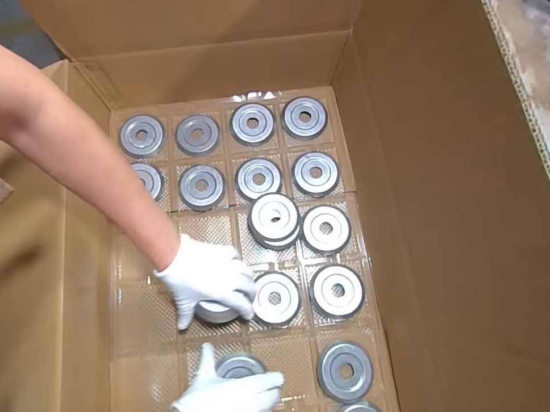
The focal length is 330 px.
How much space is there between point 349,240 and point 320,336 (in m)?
0.17

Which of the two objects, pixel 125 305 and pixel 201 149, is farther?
pixel 201 149

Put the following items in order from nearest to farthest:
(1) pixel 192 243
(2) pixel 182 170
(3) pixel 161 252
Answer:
(3) pixel 161 252
(1) pixel 192 243
(2) pixel 182 170

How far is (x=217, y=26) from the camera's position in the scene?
47.9cm

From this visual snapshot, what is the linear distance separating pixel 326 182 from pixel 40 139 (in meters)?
0.44

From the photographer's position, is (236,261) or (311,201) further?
(311,201)

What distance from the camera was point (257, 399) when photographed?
438 millimetres

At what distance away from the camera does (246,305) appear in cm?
47.0

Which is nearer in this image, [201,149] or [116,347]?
[116,347]

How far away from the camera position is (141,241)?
39.3 cm

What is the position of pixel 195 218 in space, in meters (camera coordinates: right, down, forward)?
(-0.141, 0.023, 0.580)

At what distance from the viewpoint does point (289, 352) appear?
20.85 inches

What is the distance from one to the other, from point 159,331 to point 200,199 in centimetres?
22.8

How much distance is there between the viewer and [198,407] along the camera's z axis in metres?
0.41

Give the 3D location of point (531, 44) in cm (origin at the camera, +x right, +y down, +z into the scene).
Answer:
(56.5, -35.8, 78.5)

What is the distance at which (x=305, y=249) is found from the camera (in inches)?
22.59

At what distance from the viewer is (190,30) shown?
0.48 m

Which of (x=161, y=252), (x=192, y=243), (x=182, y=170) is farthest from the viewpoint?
(x=182, y=170)

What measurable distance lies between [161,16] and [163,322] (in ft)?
1.53

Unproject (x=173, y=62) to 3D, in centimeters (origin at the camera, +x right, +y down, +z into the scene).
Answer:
(-16.9, -23.7, 53.9)

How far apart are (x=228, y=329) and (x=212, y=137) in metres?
0.34

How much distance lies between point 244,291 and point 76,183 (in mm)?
258

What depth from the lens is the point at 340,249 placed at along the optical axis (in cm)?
57.7
